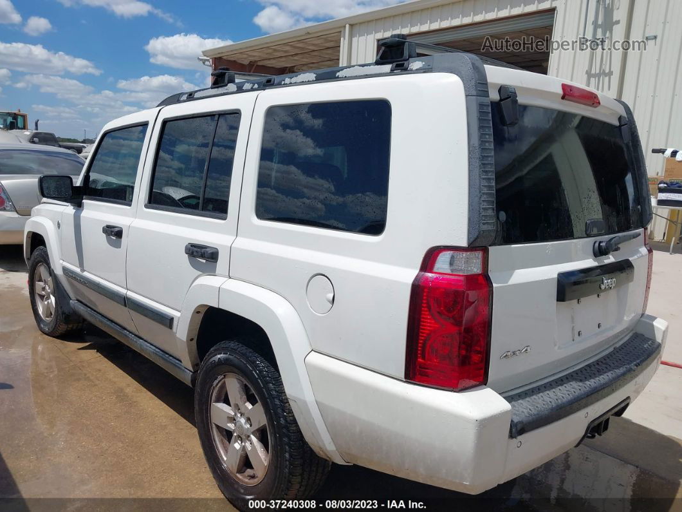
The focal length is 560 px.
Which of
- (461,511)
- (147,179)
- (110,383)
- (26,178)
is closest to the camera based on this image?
(461,511)

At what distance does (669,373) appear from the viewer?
4445 mm

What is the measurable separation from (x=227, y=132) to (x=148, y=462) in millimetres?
1847

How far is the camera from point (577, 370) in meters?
2.36

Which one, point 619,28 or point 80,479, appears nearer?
point 80,479

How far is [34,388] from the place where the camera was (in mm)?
3967

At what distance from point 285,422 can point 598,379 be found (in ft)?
4.33

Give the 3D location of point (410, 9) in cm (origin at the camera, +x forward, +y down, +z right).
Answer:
(1091, -483, 136)

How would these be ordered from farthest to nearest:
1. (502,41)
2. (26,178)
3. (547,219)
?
(502,41) > (26,178) > (547,219)

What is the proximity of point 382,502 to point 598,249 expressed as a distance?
161 centimetres

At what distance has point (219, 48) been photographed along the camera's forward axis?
658 inches

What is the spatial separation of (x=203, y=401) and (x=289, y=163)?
128 centimetres

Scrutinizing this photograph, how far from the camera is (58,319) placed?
4.70 m

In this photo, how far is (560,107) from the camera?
229 cm

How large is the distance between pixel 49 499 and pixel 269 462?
119 centimetres

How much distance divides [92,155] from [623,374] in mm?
3827

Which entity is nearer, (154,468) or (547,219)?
(547,219)

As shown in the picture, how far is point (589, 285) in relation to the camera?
7.48ft

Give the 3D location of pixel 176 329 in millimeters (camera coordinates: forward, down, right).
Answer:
(2953, 390, -874)

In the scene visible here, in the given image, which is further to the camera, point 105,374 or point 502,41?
point 502,41

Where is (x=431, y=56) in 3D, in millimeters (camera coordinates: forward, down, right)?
(2047, -732, 333)

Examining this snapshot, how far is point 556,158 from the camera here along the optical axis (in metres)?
2.28

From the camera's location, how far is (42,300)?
5.06 meters
